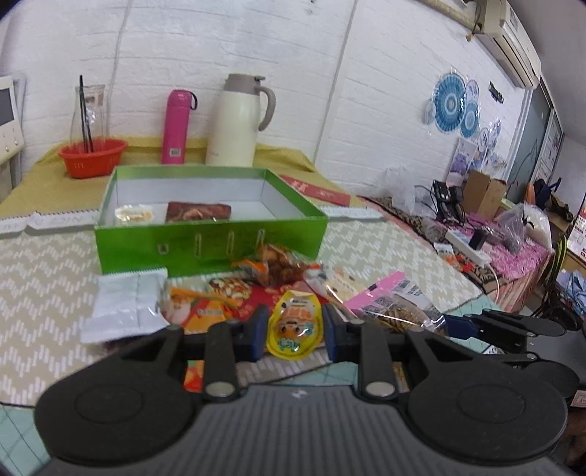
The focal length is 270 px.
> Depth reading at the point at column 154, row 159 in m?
0.620
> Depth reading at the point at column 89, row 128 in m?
0.428
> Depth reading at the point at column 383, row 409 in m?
0.052
